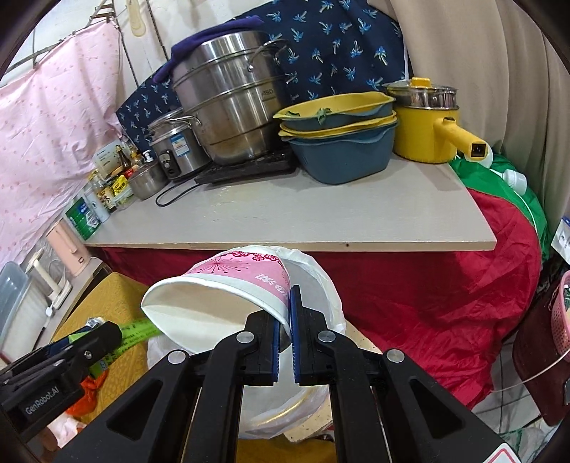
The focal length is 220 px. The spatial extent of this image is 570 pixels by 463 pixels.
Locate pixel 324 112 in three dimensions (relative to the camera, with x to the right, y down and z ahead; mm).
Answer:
(55, -183, 279)

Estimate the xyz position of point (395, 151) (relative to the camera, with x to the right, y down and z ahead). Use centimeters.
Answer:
(24.7, -20.0, 43.1)

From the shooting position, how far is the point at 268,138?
1.577 feet

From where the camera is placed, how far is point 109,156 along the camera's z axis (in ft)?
2.933

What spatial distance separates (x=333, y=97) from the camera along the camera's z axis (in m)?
0.435

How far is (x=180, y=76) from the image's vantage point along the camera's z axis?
358mm

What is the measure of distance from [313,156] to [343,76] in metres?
0.423

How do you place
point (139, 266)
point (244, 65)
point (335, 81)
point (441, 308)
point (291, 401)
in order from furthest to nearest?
1. point (139, 266)
2. point (335, 81)
3. point (441, 308)
4. point (244, 65)
5. point (291, 401)

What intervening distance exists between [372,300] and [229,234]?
36.7 cm

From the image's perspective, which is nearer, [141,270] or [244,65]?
[244,65]

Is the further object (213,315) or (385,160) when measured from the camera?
(385,160)

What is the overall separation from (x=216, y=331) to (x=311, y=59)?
830mm

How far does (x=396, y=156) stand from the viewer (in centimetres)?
42.9

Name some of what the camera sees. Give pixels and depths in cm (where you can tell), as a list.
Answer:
- steel steamer pot [228, 100]: 39.1 cm
- rice cooker [175, 146]: 63.0 cm
- yellow pot [428, 121]: 30.9 cm
- grey counter [285, 214]: 36.2 cm
- white-bagged bin [321, 285]: 25.0 cm
- pink-and-white paper cup [221, 296]

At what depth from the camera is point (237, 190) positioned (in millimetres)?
497

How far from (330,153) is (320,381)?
336 mm

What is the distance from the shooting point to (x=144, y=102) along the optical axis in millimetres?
783

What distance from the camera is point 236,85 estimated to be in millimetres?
371
